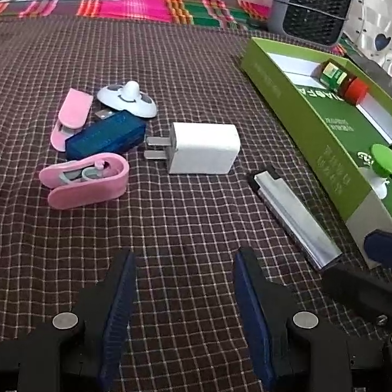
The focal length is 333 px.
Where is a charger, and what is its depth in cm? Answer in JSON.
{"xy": [204, 148], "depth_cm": 18.9}
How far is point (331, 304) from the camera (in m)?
0.158
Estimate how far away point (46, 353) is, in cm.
6.3
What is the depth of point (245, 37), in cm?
40.5
